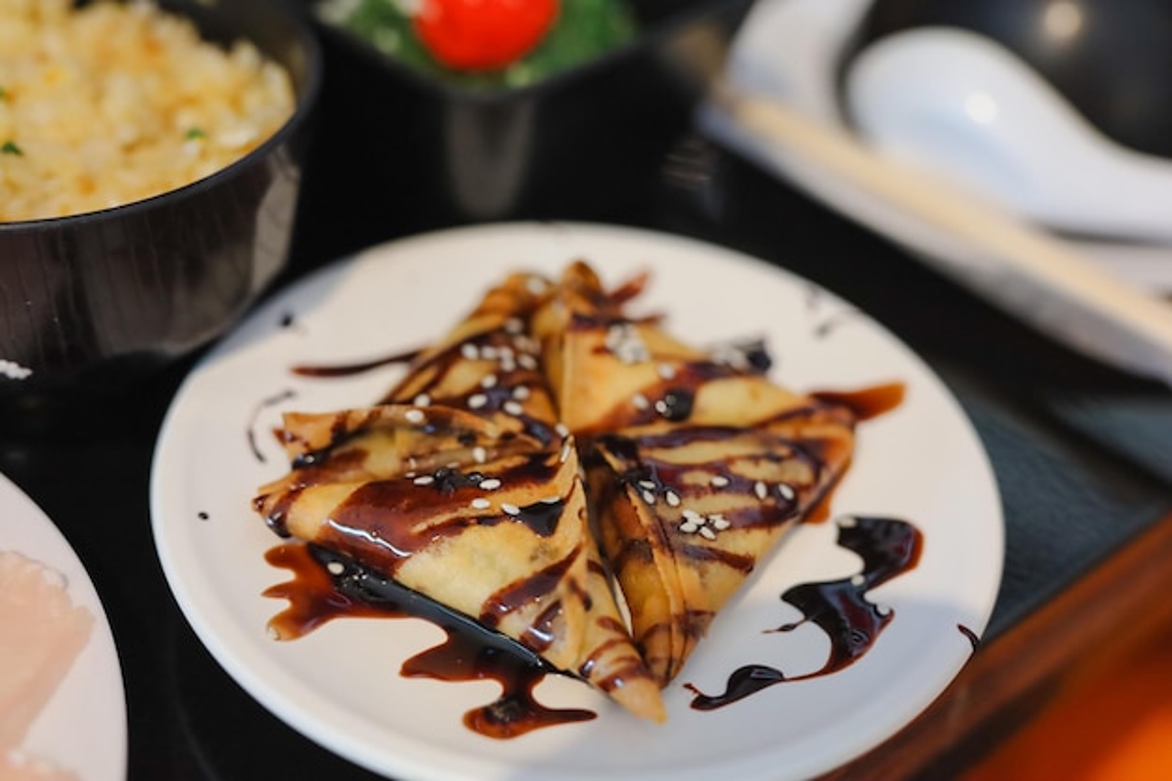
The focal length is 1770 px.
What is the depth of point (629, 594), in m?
0.345
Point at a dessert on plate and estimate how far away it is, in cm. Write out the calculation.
Pixel: (564, 476)
Opposite edges: (266, 487), (828, 487)
Size in pixels = 828 - 266 = 562 px
True size ≈ 11.4 cm
Depth = focal length · true size / size in pixels = 1770 · 11.4 / 562 = 35.9 cm
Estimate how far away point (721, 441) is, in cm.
37.2
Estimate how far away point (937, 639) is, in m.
0.337
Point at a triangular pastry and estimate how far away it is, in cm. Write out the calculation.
Pixel: (468, 497)
Opposite edges: (382, 399), (663, 714)
Size in pixels = √((663 - 382)² + (714 - 399)²) = 422 px
True size ≈ 8.3 cm
Depth = focal length · true size / size in pixels = 1770 · 8.3 / 422 = 34.8 cm
